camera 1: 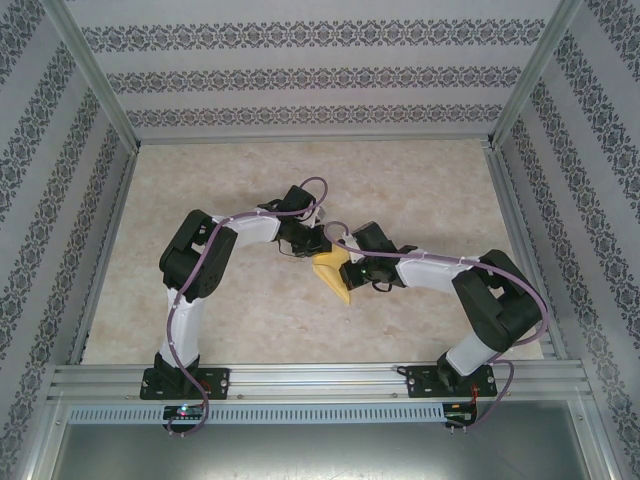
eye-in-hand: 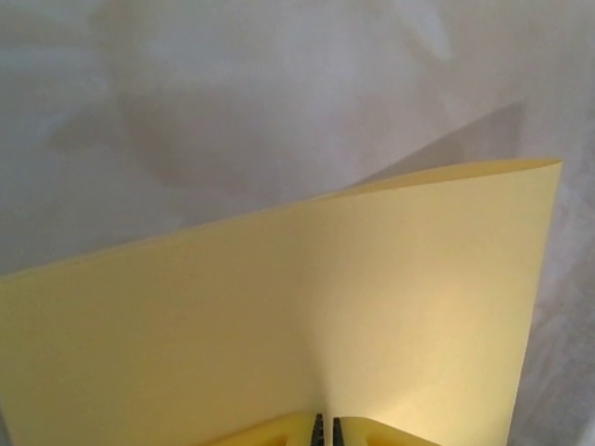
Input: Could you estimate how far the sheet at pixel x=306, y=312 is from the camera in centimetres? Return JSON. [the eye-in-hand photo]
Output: {"value_cm": 8.3}
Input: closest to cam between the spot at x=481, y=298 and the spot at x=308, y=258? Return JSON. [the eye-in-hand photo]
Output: {"value": "spot at x=308, y=258"}
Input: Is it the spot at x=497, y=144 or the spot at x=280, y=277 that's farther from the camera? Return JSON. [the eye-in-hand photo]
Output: {"value": "spot at x=497, y=144"}
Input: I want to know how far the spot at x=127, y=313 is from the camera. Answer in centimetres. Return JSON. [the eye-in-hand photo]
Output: {"value_cm": 6.6}
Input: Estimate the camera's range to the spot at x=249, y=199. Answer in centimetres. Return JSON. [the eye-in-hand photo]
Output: {"value_cm": 7.3}
